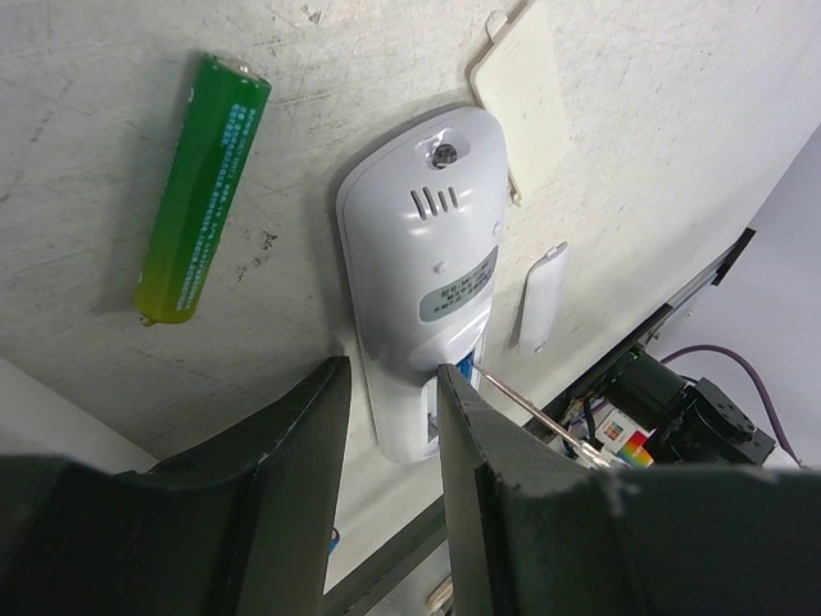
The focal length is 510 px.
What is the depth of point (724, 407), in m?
0.436
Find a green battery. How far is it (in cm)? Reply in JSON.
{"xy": [226, 103], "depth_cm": 7.1}
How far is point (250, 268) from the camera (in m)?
0.104
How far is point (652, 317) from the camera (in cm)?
51.2
